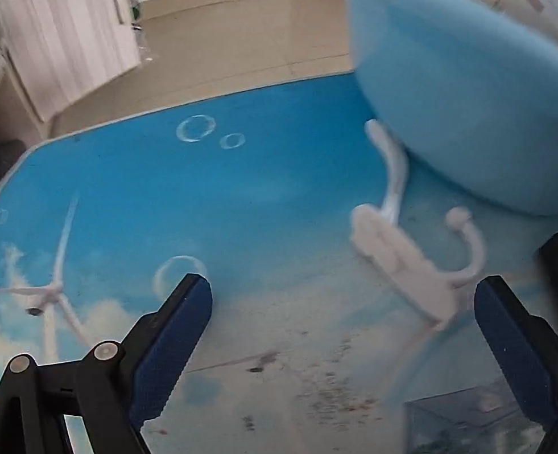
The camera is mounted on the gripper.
(1) Could you check which is nearer to the camera, the light blue basin at (x=497, y=119) or pixel (x=56, y=285)?
Solution: The light blue basin at (x=497, y=119)
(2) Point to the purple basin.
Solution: Not visible
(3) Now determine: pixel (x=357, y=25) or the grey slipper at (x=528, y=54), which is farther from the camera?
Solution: No grey slipper visible
